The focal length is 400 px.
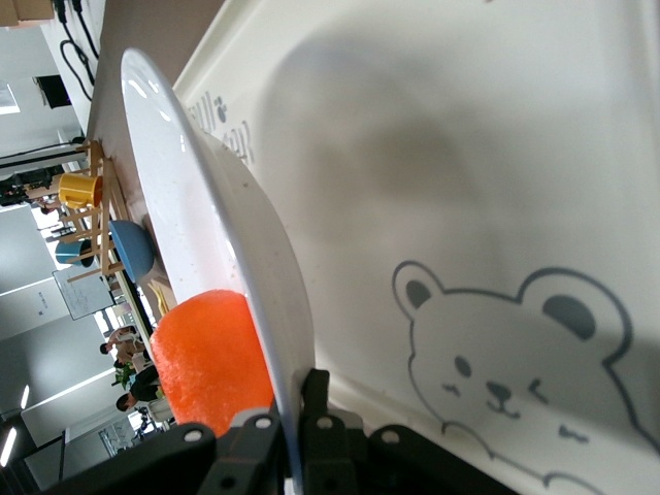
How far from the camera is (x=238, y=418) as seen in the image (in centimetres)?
12.9

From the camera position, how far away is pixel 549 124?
0.377 ft

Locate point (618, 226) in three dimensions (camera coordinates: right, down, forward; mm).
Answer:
(79, -6, 109)

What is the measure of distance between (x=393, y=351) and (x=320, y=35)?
165mm

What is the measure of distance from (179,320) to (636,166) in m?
0.180

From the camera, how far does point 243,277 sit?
0.112 meters

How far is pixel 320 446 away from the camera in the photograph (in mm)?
107

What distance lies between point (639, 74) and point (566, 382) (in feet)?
0.329

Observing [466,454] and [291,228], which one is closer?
[466,454]

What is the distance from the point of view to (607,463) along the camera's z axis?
138 mm

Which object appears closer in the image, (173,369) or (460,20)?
(460,20)

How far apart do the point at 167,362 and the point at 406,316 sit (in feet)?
0.378

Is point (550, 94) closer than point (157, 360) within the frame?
Yes

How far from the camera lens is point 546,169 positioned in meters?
0.120

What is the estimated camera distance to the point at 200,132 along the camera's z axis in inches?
4.99

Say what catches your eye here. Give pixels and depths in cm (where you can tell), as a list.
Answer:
- tray (495,236): 14.3 cm
- orange (209,355): 17.4 cm
- plate (223,248)

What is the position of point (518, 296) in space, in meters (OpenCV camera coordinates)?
(0.067, 0.017, 0.144)

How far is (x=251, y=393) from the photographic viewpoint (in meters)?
0.172
